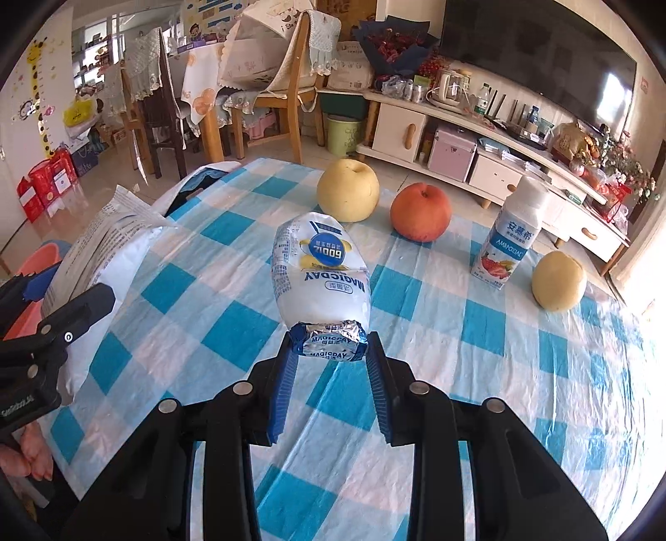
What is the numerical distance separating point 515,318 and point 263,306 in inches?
11.15

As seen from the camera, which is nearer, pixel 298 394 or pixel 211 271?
pixel 298 394

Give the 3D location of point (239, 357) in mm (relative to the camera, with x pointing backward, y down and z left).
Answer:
(-205, 72, 83)

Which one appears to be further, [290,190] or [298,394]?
[290,190]

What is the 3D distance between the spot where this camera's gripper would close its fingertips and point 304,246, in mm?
55

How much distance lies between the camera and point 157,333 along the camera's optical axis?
0.208 m

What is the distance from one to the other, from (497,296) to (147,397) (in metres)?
0.389

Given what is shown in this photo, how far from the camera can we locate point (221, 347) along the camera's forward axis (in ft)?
0.688

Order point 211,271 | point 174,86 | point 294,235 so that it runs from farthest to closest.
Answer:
1. point 174,86
2. point 211,271
3. point 294,235

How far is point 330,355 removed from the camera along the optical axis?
10.8 cm

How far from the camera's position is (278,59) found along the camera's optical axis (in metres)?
0.945

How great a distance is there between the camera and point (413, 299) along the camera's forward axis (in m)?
0.259

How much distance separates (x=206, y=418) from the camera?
0.207ft

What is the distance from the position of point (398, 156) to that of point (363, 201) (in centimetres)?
116.1

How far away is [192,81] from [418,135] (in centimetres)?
117.7

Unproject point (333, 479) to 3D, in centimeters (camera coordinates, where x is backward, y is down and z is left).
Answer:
(-14.5, 15.1, 0.1)

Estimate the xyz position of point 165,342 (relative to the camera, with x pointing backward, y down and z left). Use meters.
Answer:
(-0.203, 0.065, 0.165)

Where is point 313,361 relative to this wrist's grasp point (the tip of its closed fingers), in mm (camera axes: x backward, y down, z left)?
(-80, 37, 19)

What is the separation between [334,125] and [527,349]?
1502mm

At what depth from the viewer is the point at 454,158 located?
1080 millimetres

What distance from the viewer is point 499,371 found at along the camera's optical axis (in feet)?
0.672

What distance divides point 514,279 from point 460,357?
15.8cm

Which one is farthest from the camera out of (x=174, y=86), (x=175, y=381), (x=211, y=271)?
(x=174, y=86)

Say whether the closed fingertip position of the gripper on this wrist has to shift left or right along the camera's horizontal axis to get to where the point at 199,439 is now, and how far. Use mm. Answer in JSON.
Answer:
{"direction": "left", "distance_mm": 42}

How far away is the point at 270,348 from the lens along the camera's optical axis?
0.702ft

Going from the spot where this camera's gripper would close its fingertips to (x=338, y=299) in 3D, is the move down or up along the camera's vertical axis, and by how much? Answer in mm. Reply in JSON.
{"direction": "up", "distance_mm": 26}

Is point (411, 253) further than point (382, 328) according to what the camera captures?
Yes
